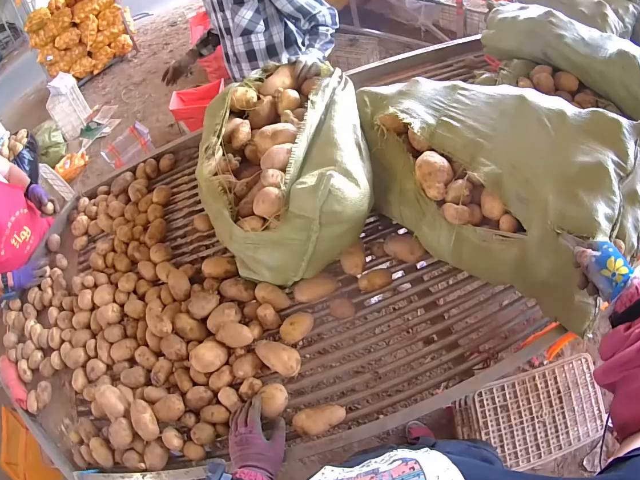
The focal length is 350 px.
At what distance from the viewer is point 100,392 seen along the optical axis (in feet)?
2.032

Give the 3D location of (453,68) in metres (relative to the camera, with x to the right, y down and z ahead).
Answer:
(0.490, -0.625, 1.114)

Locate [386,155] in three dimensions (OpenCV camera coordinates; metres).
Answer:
(0.142, -0.180, 0.729)

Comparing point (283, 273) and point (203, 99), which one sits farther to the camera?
point (203, 99)

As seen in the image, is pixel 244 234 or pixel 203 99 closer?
pixel 244 234

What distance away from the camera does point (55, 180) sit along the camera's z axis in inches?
84.34

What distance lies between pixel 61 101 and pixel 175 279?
11.088 ft

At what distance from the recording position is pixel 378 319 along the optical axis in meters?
0.718

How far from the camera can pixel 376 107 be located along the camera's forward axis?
2.582ft

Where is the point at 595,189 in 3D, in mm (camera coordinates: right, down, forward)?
(471, -74, 460)

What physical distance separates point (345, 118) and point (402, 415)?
2.000 ft

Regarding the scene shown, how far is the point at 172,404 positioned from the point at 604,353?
0.771 metres

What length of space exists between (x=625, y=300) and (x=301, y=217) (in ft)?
1.805

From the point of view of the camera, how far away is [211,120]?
851 mm

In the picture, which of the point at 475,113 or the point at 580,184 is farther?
the point at 475,113

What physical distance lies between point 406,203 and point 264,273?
0.336 meters

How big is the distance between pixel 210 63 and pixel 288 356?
3001mm

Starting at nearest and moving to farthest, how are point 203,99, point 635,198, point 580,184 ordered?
point 580,184, point 635,198, point 203,99

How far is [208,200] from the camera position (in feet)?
2.437

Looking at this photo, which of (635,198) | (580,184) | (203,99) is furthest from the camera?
(203,99)

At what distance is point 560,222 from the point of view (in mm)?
470

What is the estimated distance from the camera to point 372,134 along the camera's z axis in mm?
762

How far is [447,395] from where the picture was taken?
56.1cm
